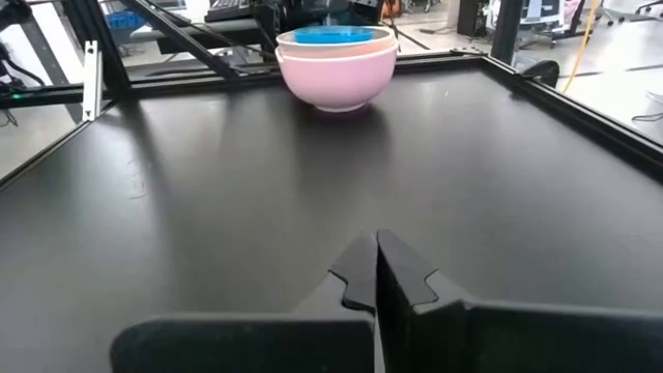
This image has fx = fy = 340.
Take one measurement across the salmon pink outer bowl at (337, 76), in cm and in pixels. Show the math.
Actual size ≈ 15.5 cm
Edges: (285, 81), (392, 75)
Size in pixels = sqrt((392 - 285)^2 + (81 - 75)^2) = 107 px
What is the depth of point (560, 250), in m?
0.25
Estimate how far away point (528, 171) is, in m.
0.34
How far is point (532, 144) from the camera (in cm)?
39.1
